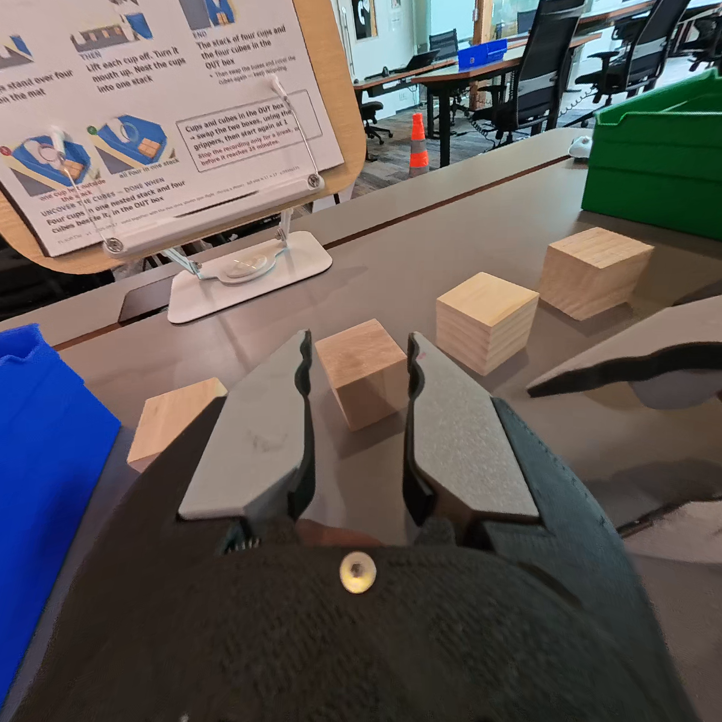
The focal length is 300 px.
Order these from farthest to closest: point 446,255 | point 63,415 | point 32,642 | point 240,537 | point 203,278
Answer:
point 203,278
point 446,255
point 63,415
point 32,642
point 240,537

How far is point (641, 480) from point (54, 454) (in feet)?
1.172

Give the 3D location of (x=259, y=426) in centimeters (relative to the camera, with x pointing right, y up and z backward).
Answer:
(-2.7, -1.8, -8.2)

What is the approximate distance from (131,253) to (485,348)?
0.320 metres

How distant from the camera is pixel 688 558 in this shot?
3.47 inches

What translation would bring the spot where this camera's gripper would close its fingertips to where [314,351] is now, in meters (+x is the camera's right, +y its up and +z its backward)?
(-0.044, -0.006, -0.138)

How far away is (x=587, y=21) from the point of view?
2.358 metres

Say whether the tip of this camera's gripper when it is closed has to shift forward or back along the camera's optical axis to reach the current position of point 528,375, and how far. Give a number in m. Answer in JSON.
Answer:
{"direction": "forward", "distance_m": 0.076}

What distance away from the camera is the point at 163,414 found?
19.8 cm

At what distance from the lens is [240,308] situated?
14.84 inches

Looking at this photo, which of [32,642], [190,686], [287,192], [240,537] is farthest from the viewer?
[287,192]

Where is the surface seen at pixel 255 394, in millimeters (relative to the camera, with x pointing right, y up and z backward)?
(-32, -10, -93)

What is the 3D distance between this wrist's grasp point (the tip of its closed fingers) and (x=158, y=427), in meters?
0.144

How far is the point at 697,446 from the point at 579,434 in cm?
5.7

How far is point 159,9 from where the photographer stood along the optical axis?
24.4cm

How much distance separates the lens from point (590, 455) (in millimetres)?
180

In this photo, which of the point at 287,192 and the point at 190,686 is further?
the point at 287,192

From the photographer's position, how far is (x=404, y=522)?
0.173m

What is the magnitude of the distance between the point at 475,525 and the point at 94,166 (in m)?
0.376

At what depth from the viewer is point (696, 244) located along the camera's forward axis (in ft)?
0.989

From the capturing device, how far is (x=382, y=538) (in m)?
0.169

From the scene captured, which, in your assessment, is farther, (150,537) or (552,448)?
(552,448)

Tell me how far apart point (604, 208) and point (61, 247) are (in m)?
0.574

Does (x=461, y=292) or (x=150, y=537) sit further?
(x=461, y=292)

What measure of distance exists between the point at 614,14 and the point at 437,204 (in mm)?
3533

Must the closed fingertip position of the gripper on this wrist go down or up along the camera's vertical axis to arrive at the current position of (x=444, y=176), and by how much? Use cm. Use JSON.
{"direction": "up", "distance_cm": 34.2}

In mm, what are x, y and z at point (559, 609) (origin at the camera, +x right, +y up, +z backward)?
(30, -37, -46)
